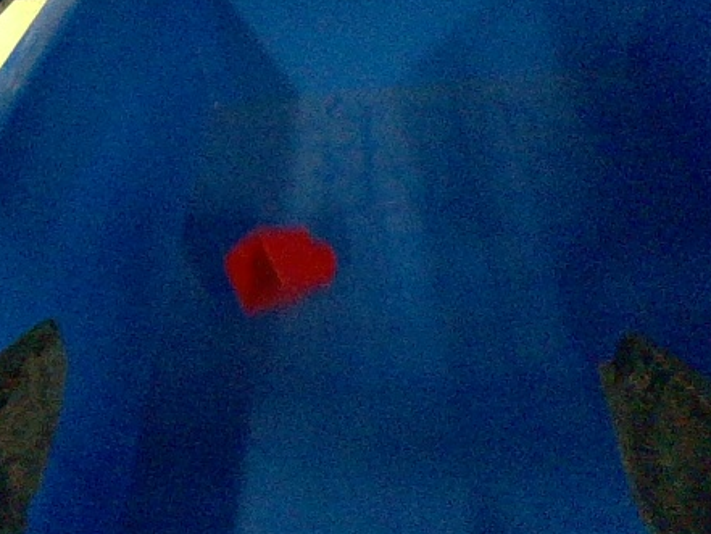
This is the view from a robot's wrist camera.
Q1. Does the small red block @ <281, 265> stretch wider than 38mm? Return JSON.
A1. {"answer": true}

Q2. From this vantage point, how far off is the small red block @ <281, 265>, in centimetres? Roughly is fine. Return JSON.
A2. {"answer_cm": 37}

